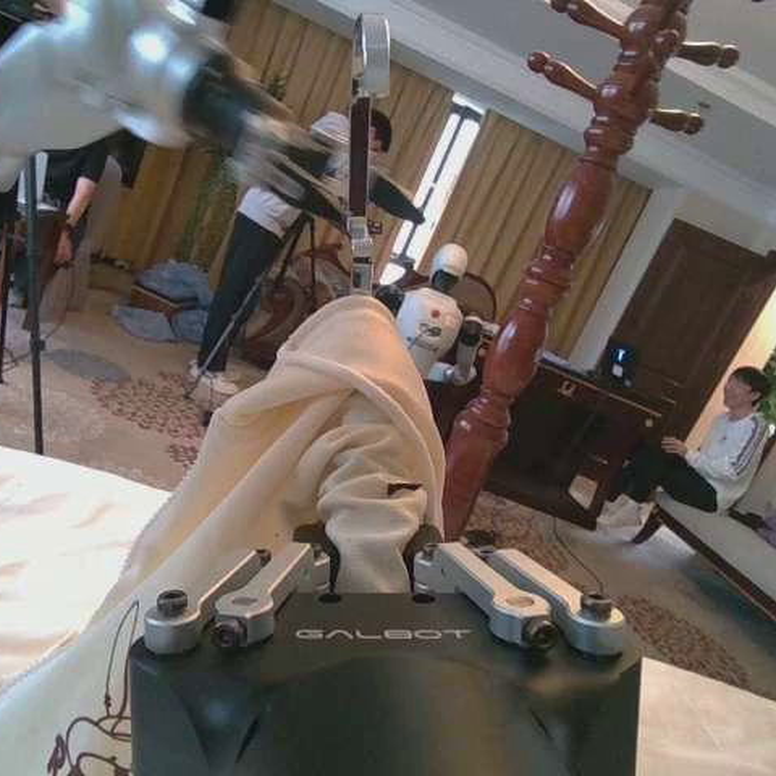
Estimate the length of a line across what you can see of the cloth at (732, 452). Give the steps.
Physical span ≈ 46.2 cm
Opposite edges: (709, 481), (761, 417)
Apparent span = √((761 − 709)² + (481 − 417)²) = 82 px
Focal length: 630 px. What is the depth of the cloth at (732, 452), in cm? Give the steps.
Distance from the camera = focal length × physical span ÷ apparent span = 630 × 46.2 ÷ 82 = 355.0 cm
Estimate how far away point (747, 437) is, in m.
3.444
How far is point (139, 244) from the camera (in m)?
5.060
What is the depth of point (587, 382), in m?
3.393
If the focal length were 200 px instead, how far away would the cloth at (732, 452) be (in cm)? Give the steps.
Distance from the camera = focal length × physical span ÷ apparent span = 200 × 46.2 ÷ 82 = 112.7 cm
